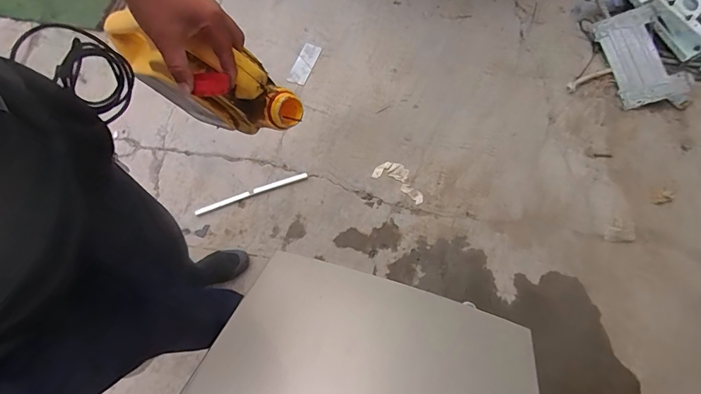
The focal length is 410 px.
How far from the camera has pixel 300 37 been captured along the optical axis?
1738 mm

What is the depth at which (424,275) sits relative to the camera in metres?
1.348

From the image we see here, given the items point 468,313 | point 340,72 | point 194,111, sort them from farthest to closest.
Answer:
point 340,72 → point 468,313 → point 194,111

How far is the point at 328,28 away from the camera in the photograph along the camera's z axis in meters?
1.756

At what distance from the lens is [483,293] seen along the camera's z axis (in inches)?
52.26

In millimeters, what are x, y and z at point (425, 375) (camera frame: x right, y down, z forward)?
(143, 343, 789)

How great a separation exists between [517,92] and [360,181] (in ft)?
2.411

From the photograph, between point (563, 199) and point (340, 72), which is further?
point (340, 72)

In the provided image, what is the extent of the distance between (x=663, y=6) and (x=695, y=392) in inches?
56.12

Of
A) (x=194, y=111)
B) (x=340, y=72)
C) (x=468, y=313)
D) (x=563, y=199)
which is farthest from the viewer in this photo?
(x=340, y=72)

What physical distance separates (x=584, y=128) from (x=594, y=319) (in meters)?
0.691

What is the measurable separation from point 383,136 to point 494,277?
2.082ft

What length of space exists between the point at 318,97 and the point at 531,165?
836 millimetres

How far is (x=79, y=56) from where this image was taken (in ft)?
1.702

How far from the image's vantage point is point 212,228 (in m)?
1.420

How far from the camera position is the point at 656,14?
165.1 centimetres

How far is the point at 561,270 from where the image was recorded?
1367 mm

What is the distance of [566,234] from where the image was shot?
1.414 metres

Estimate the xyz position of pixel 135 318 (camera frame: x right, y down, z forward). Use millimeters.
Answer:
(-362, 205, 693)

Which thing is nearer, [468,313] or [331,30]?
[468,313]

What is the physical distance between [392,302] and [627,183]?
3.754ft

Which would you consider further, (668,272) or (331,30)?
(331,30)

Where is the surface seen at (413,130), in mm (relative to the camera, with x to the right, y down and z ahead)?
(235, -249, 1548)
